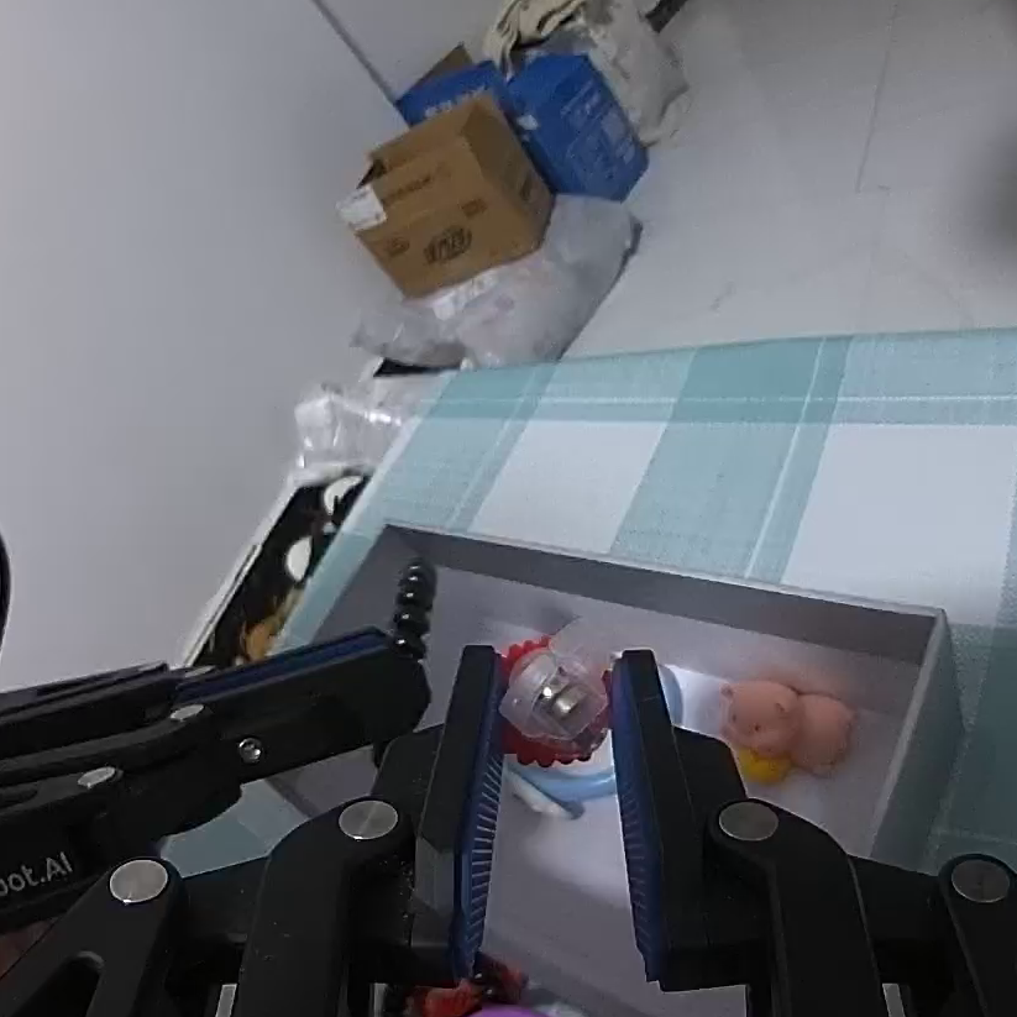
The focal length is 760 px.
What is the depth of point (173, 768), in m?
0.110
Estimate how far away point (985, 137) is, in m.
0.989
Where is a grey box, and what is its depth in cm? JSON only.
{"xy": [557, 912], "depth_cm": 19.2}
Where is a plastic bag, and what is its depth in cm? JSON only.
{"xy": [524, 309], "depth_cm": 109.8}
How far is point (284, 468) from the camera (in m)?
1.167
